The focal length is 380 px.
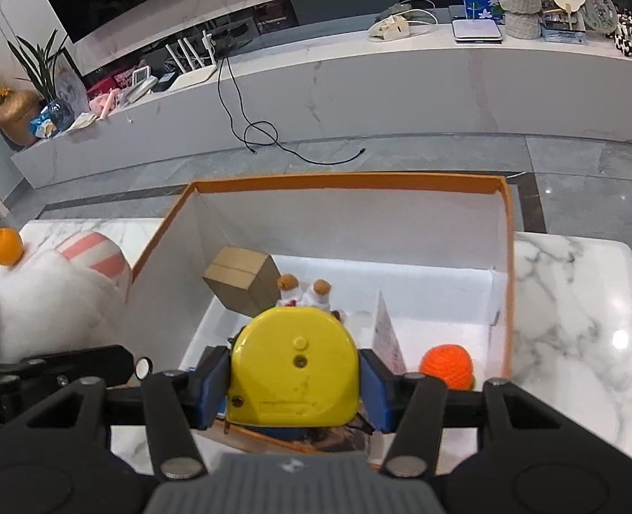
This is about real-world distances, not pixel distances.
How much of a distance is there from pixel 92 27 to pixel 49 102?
615 mm

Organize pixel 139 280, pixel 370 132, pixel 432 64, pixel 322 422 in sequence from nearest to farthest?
pixel 322 422, pixel 139 280, pixel 432 64, pixel 370 132

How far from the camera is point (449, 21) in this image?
1157 millimetres

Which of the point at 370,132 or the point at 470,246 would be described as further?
the point at 370,132

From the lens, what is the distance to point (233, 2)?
4.082 ft

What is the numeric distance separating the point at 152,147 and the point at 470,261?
5.427 ft

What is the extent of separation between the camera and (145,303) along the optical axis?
332 mm

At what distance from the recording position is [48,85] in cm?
159.6

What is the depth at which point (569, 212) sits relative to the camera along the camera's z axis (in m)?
0.866

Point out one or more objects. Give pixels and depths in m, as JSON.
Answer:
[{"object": "small orange", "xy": [5, 244], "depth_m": 0.631}, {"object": "card", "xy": [388, 341], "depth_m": 0.248}, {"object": "orange knitted ball", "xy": [447, 366], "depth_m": 0.269}, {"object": "long TV bench", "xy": [403, 74], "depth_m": 1.107}, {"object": "white marble table", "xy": [572, 330], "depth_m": 0.291}, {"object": "small cardboard box", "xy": [242, 284], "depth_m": 0.356}]

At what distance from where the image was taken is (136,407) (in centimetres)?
7.8

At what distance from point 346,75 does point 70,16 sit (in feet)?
4.428

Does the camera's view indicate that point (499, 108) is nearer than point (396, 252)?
No

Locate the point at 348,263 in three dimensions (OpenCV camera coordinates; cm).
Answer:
(3.5, 0.7, 41.5)

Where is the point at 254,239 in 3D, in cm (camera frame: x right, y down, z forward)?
(-7.0, -2.0, 43.1)

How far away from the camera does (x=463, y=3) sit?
1101 millimetres

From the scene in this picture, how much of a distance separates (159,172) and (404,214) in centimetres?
154.5

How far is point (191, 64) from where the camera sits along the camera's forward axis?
144.0 cm
